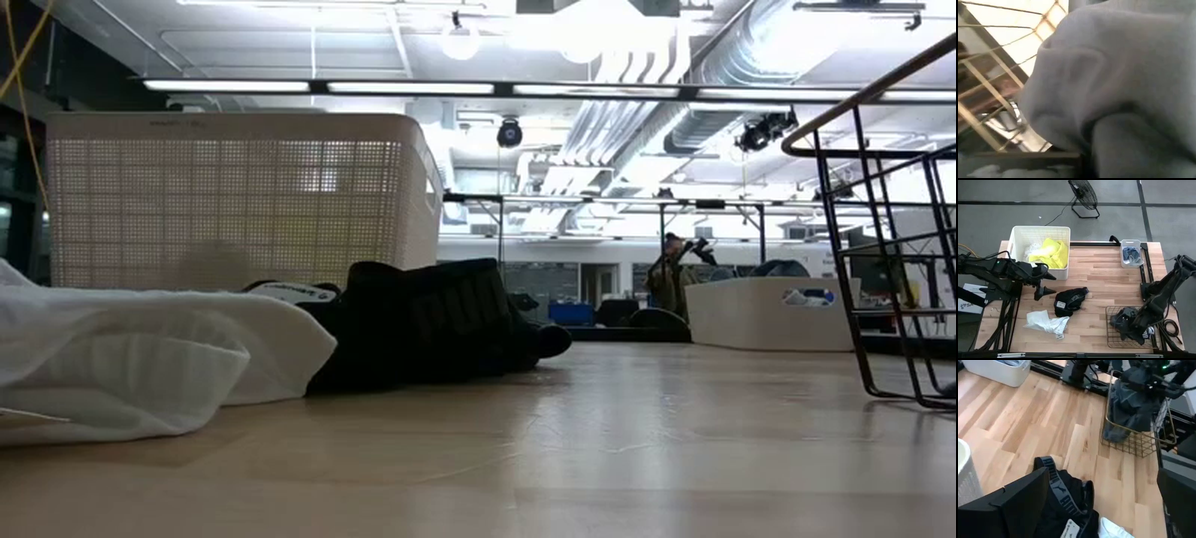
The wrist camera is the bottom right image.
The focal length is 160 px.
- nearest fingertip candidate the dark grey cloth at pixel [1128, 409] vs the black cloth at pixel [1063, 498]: the black cloth
